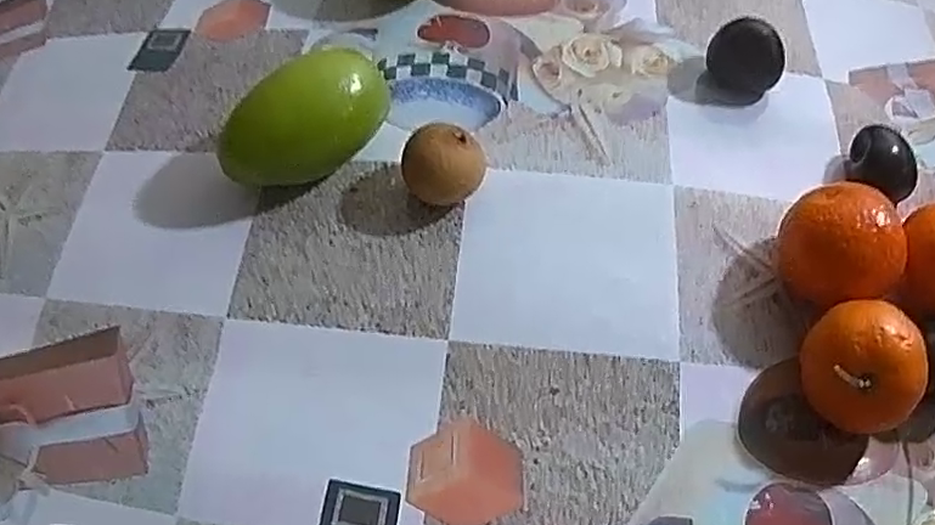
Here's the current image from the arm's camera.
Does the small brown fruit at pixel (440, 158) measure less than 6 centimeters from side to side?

yes

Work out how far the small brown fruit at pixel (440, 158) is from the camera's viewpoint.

21.5 centimeters

